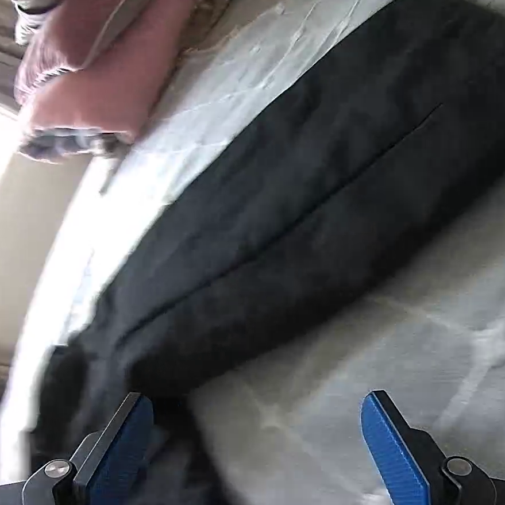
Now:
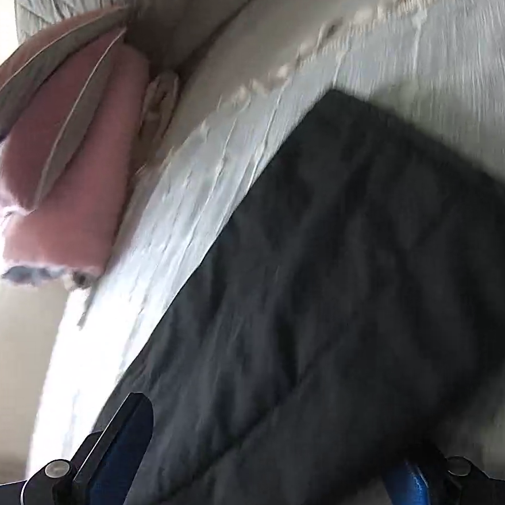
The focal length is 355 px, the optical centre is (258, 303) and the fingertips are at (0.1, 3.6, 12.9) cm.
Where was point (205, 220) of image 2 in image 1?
[281, 71]
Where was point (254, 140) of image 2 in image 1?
[337, 16]
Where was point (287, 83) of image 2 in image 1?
out of view
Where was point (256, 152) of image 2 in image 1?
[340, 24]
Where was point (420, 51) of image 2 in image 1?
out of view
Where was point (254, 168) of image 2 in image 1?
[337, 34]
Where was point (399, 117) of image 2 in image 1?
[479, 6]
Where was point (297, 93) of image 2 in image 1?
out of view
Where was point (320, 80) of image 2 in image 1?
out of view
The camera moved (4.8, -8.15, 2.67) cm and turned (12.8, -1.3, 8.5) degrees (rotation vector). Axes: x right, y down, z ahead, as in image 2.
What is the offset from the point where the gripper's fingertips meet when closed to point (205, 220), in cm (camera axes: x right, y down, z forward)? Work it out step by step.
Match in image 1: (281, 71)
Lens distortion: large, but it has little effect on this depth
Without the rotation = (281, 71) rotated by (-12.8, 1.3, -8.5) degrees = (261, 170)
Disparity in x = 261 - 205 = 56 px
Pixels from centre = 261 - 258 = 3 px
Depth = (focal length * move right - pixels from centre * move ahead) / disparity = (355 * 4.8 - 3 * 2.67) / 56 = (1704 - 8.01) / 56 = 1695.99 / 56 = 30.3 cm
Right of the camera ~ -4.6 cm
Down from the camera ~ -7.3 cm
Offset = (right, down, depth) - fingertips = (-4.6, -7.3, 30.3) - (0.1, 3.6, 12.9) = (-4.7, -10.9, 17.4) cm
Between the fingers? no
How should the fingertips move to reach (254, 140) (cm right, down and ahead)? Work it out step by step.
Match in image 1: (337, 16)
Lens distortion: too large to triangulate
Estimated depth ~ 27.7 cm
Right of the camera ~ -0.4 cm
Down from the camera ~ -13.8 cm
Offset = (right, down, depth) - fingertips = (-0.4, -13.8, 27.7) - (0.1, 3.6, 12.9) = (-0.5, -17.4, 14.8) cm
Between the fingers? no
